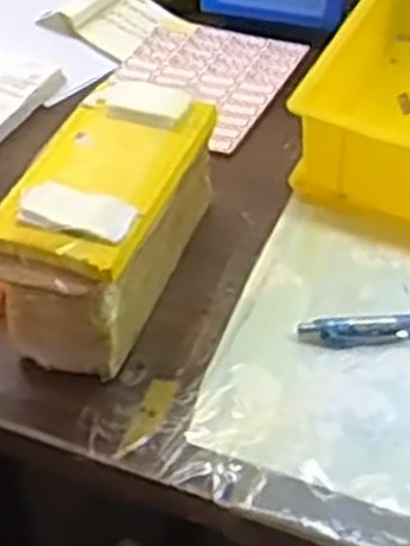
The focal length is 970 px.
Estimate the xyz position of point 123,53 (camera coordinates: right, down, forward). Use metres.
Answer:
(-0.067, -0.179, 0.779)

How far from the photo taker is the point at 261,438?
51.4 cm

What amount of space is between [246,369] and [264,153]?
19.2cm

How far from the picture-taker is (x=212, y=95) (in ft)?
2.356

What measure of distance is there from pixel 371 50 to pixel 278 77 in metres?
0.074

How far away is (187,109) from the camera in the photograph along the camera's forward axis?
581 mm

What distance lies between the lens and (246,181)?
0.660m

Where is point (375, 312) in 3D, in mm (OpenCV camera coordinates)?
(97, 22, 564)

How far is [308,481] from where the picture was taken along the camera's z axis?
0.497 metres

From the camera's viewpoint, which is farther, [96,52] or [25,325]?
[96,52]

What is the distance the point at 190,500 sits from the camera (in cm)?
50.1

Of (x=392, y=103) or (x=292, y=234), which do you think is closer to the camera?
(x=292, y=234)

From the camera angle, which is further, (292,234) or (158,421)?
(292,234)

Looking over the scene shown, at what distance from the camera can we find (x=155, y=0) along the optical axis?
81.8cm

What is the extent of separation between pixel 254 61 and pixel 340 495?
14.90 inches

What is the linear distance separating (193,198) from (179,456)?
0.169m

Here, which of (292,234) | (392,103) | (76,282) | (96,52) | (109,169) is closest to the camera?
(76,282)

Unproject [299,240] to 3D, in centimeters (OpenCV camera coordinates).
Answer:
(5.9, -2.1, 61.5)

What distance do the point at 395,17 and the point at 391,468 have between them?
15.42 inches

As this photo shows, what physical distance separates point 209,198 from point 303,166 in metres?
0.065

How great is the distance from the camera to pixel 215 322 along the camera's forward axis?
22.54 inches

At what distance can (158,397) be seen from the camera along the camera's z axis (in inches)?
21.03

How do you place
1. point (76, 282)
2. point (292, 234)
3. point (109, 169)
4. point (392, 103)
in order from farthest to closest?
point (392, 103) > point (292, 234) > point (109, 169) > point (76, 282)
